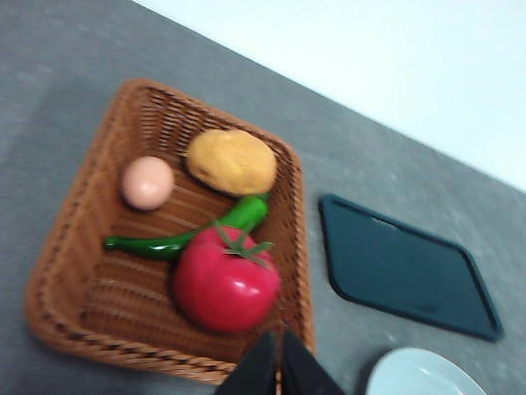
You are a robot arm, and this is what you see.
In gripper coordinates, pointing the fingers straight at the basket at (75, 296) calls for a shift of 13.9 centimetres to the left and 7.5 centimetres down.
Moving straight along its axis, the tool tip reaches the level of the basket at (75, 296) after 16.8 centimetres.
